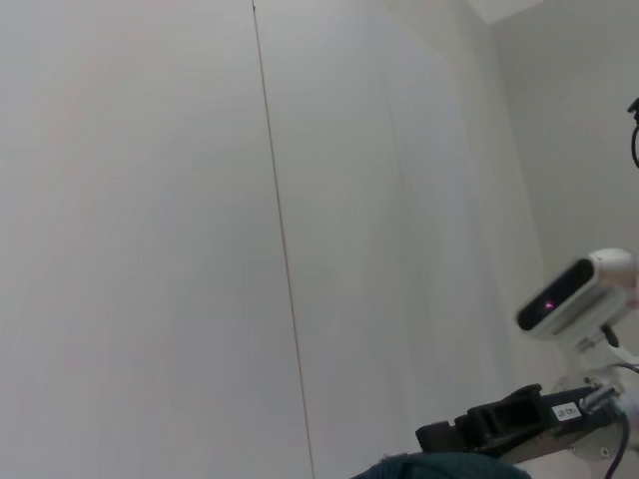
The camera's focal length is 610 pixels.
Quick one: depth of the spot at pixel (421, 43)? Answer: 1271 mm
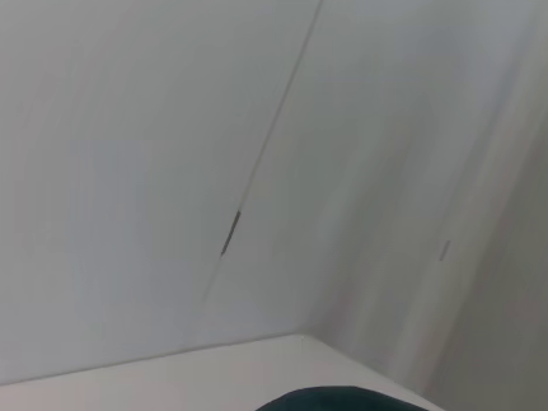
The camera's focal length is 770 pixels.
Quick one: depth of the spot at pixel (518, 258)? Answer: 1619 mm
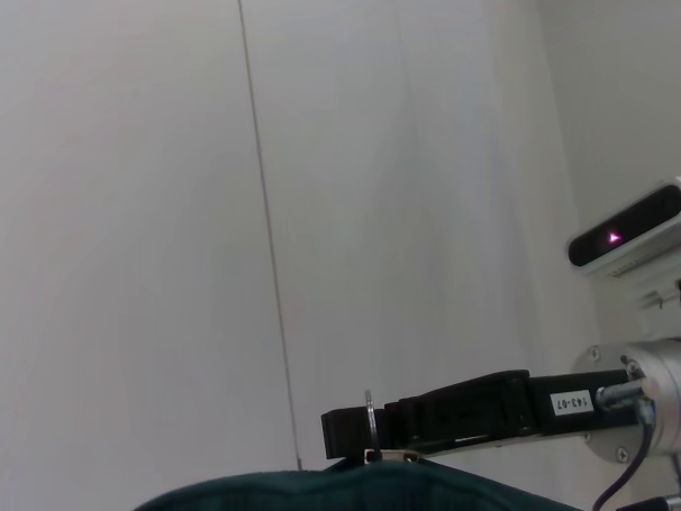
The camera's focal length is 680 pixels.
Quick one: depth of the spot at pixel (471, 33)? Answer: 1226 mm
